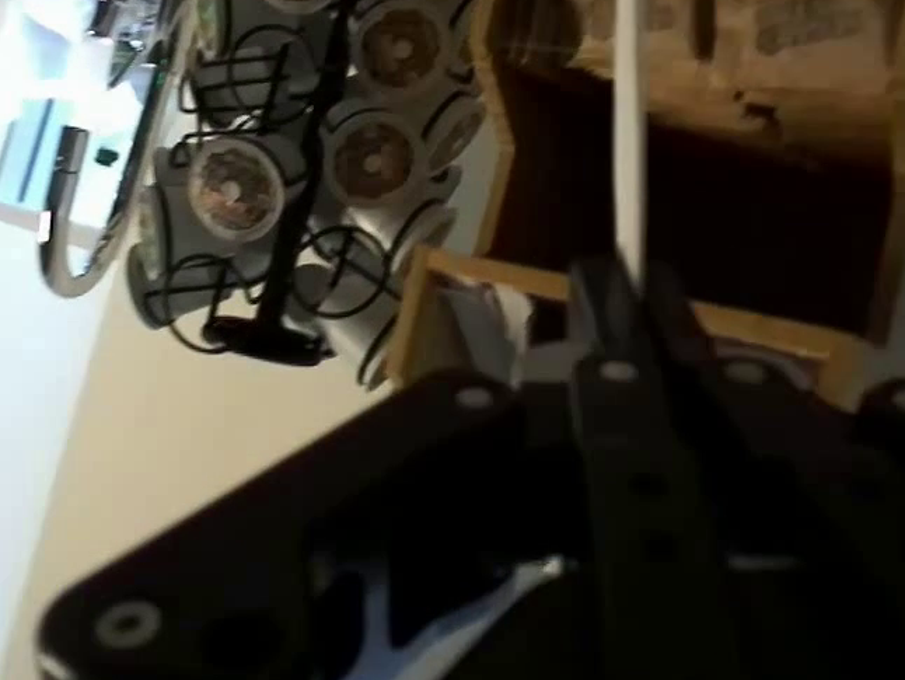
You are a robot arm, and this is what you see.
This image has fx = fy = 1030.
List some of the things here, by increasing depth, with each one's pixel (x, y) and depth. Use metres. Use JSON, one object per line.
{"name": "coffee pod", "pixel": [238, 188], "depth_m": 0.493}
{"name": "coffee pod", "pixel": [371, 159], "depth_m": 0.501}
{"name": "coffee pod", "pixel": [357, 321], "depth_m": 0.524}
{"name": "coffee pod", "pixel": [426, 218], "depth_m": 0.528}

